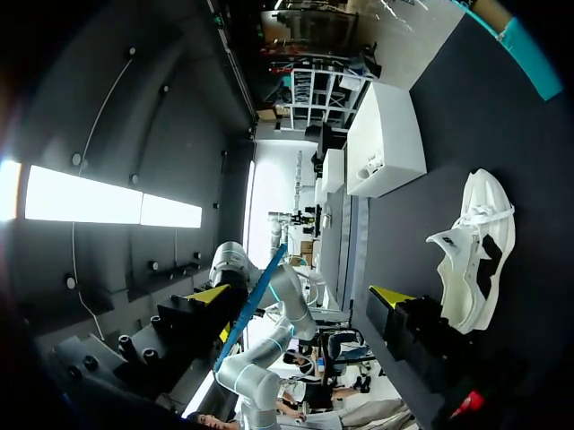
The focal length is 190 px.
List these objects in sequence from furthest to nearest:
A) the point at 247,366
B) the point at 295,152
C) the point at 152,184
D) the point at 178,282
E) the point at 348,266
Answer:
the point at 295,152 > the point at 178,282 > the point at 152,184 > the point at 348,266 > the point at 247,366

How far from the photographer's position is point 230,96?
326.4 cm

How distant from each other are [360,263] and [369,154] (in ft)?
1.892

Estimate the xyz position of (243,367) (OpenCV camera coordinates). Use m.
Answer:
(-0.165, 0.427, 0.404)

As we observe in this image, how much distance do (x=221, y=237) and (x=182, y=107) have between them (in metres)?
3.469

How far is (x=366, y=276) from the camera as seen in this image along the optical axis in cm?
85.6

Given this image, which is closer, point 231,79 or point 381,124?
point 381,124

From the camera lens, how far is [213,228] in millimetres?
4576

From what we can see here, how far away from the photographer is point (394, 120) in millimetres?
425

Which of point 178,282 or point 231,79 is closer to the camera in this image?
point 178,282

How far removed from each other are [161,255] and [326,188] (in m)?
2.848

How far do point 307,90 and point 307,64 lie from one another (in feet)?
2.205

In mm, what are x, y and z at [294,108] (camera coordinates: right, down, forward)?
(-149, -2787, 4114)

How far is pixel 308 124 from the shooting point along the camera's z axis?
4.426m

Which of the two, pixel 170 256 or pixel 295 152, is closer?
pixel 170 256

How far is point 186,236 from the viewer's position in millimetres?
3357

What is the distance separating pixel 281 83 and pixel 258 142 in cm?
233.5

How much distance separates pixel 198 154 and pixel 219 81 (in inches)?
63.82

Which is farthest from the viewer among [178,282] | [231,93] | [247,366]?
[231,93]

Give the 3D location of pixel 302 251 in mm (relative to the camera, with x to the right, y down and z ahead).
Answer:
(51, 756, 4577)

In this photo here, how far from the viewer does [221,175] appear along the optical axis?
481.0 cm

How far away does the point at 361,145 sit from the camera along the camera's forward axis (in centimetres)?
71.6

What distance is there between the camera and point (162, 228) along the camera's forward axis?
254.5cm
